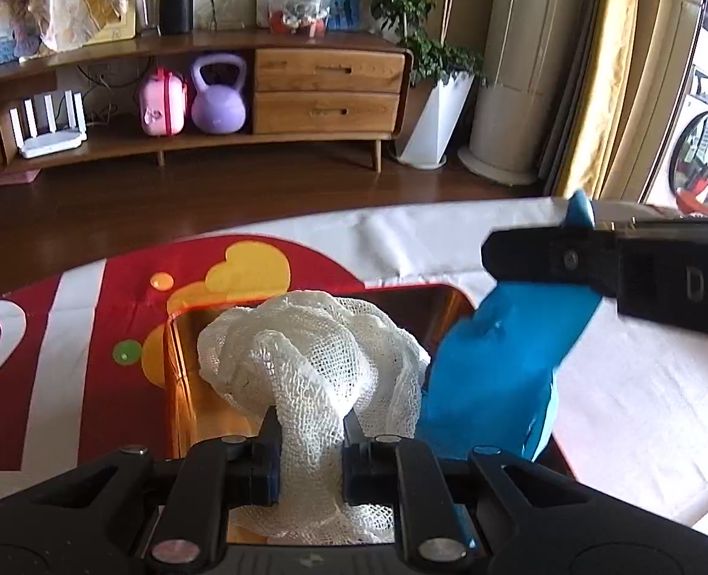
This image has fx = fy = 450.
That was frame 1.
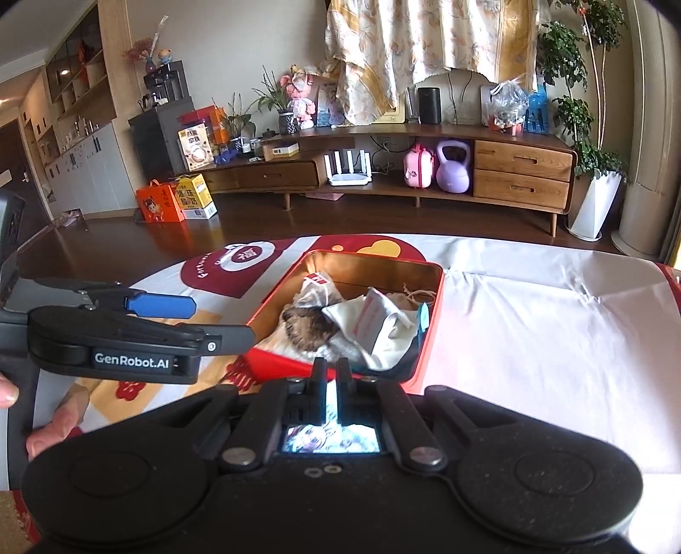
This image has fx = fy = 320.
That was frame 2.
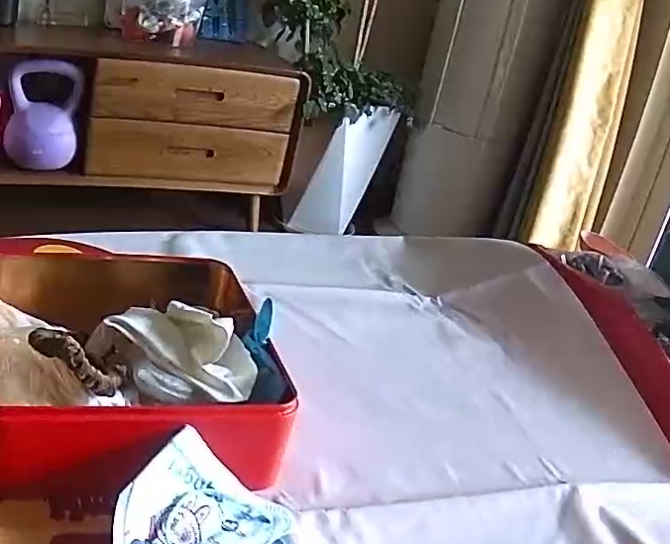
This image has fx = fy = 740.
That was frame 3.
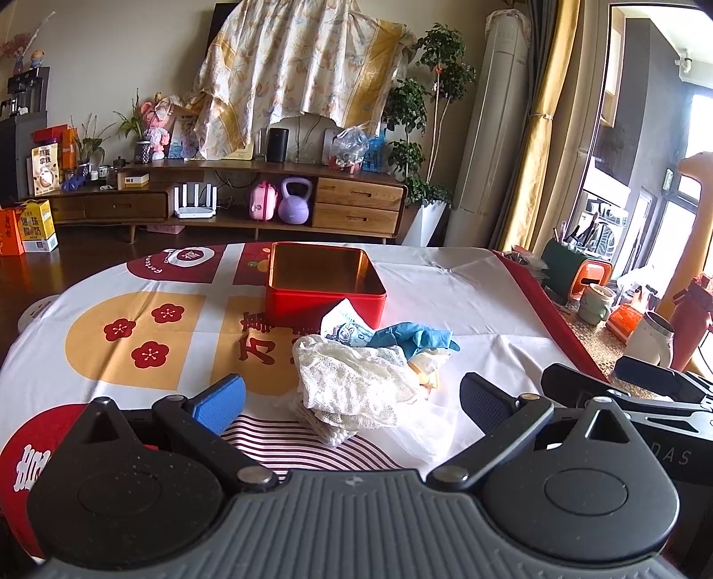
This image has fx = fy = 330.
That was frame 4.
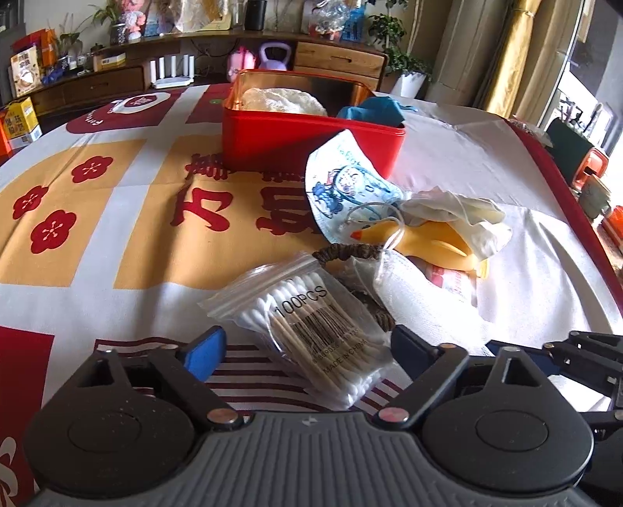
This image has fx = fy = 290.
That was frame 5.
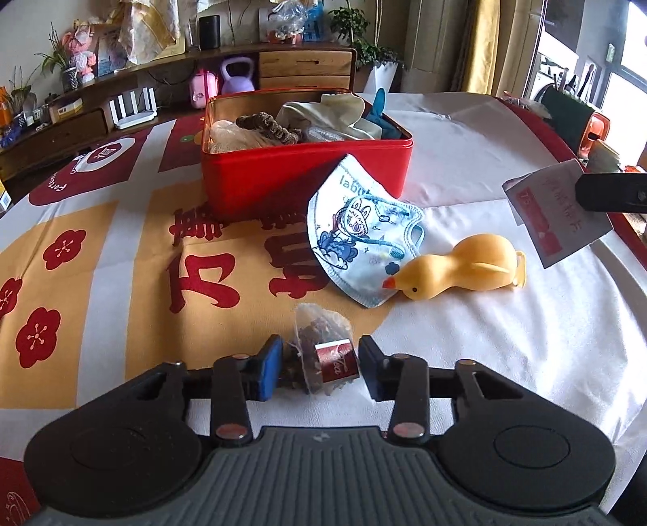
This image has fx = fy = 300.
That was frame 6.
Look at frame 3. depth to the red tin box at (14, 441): 0.34 metres
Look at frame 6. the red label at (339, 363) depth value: 0.13 metres
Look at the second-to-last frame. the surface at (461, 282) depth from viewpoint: 0.21 metres
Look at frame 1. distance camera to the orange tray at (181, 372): 0.23 metres
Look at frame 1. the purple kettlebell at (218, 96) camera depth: 1.26 metres
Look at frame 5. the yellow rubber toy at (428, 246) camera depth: 0.20 metres
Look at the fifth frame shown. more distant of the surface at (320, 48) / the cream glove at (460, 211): the surface at (320, 48)
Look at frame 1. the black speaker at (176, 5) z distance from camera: 1.20 metres
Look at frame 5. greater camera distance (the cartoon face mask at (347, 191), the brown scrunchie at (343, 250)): the cartoon face mask
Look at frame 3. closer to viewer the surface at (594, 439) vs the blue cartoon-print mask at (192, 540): the blue cartoon-print mask at (192, 540)
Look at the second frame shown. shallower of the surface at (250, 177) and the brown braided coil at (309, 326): the brown braided coil at (309, 326)
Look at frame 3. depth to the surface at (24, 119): 1.56 metres
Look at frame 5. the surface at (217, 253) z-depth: 0.19 metres
